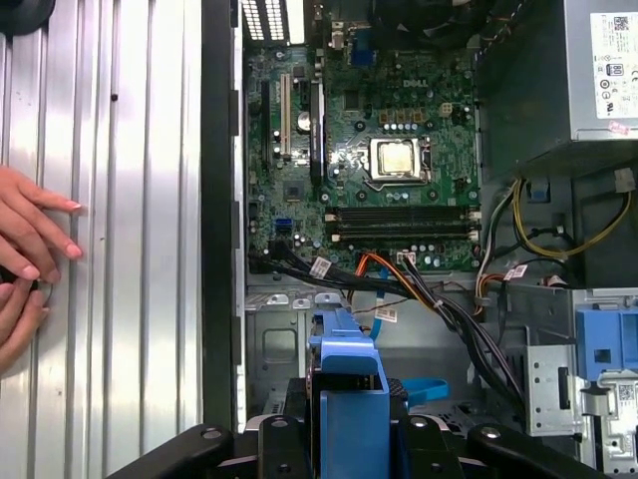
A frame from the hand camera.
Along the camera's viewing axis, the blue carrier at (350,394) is 4.7 in out.
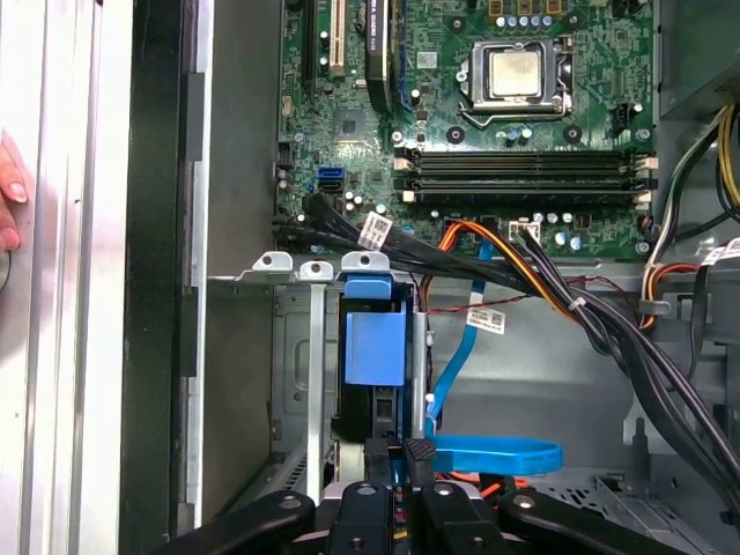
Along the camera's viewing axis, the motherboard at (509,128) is 11.9 in out.
